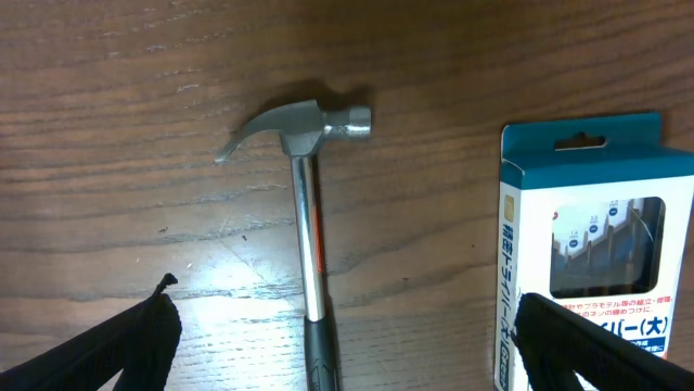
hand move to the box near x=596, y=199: right by 10.7cm / up by 0.8cm / forward by 6.3cm
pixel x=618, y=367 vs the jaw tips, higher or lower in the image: lower
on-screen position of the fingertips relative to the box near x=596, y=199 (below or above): below
